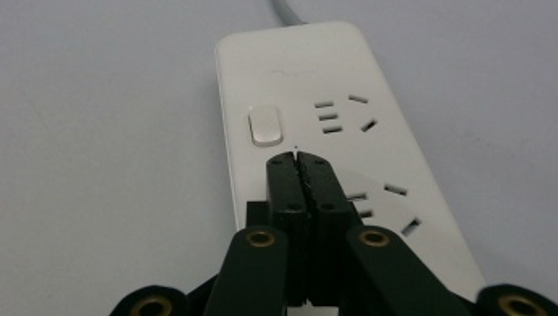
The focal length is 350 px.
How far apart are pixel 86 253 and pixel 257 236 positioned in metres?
0.100

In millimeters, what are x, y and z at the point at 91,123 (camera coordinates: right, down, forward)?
(-94, -17, 171)

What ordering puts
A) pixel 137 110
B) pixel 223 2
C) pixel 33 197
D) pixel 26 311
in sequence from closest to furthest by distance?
pixel 26 311, pixel 33 197, pixel 137 110, pixel 223 2

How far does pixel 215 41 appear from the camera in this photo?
0.204 m

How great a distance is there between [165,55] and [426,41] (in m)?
0.150

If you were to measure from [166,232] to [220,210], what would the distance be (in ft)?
0.076

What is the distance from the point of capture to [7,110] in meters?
0.175

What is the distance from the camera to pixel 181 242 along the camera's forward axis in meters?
0.137

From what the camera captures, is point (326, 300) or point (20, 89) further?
point (20, 89)

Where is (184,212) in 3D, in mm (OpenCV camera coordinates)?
(-39, 23, 145)

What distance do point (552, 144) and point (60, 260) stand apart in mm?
219

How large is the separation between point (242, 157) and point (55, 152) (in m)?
0.099

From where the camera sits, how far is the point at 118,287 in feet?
0.419

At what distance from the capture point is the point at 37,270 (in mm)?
131

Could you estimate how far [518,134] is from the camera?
0.169 metres

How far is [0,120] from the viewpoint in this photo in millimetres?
172

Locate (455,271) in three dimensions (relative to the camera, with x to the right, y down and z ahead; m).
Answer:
(0.052, 0.034, 0.106)

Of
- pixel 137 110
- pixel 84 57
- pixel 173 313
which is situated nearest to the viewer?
pixel 173 313

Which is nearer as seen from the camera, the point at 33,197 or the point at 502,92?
the point at 33,197

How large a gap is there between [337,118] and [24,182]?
0.140 metres

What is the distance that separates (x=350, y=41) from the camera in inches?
6.39

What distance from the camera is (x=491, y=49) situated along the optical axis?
0.201 metres

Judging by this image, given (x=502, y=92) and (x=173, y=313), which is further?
(x=502, y=92)
